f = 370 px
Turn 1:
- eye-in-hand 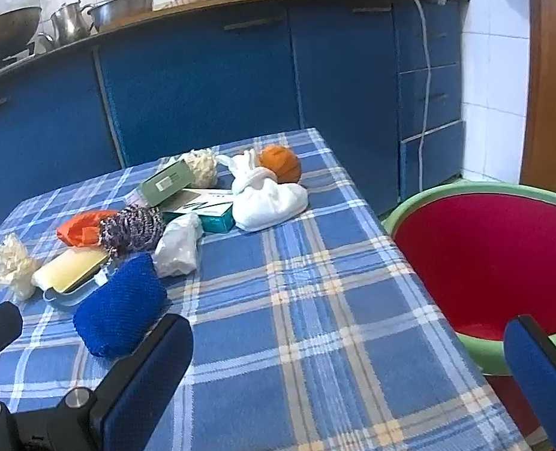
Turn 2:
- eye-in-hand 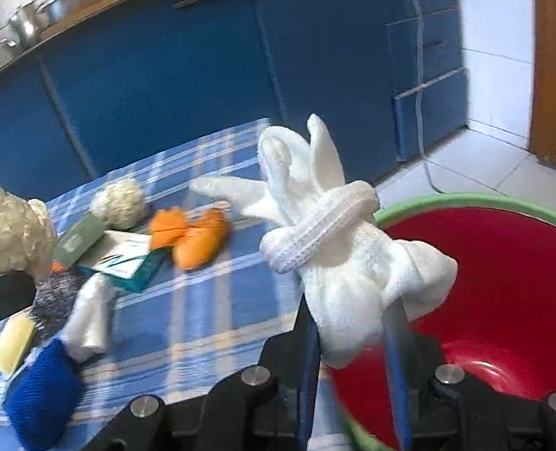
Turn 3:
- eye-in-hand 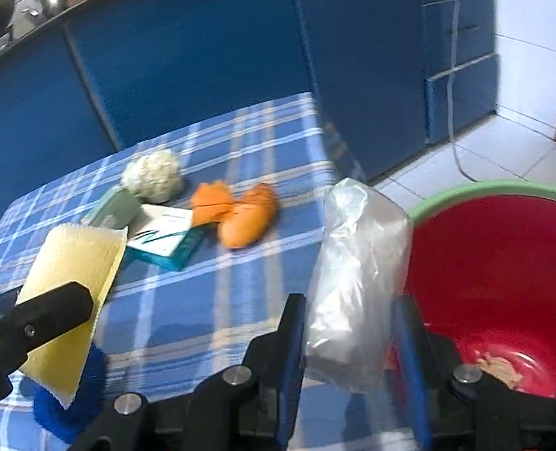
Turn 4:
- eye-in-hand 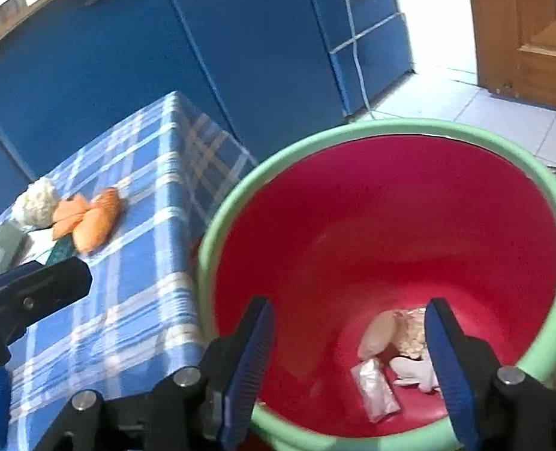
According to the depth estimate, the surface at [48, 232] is 30.2 cm from the camera.
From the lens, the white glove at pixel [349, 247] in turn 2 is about 10.6 cm away.
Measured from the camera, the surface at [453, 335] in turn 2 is 39.3 cm away.
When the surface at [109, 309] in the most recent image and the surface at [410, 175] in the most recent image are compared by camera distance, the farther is the surface at [410, 175] in the most recent image.
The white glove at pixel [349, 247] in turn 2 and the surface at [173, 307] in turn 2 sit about 20.2 cm from each other.
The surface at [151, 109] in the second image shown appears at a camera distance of 71.7 cm.
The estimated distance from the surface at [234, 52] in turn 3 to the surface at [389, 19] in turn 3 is 43.1 cm.
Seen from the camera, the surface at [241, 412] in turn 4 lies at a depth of 8.1 cm.
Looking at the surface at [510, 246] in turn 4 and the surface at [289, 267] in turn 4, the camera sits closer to the surface at [510, 246] in turn 4.
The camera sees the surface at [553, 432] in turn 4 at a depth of 5.2 cm.
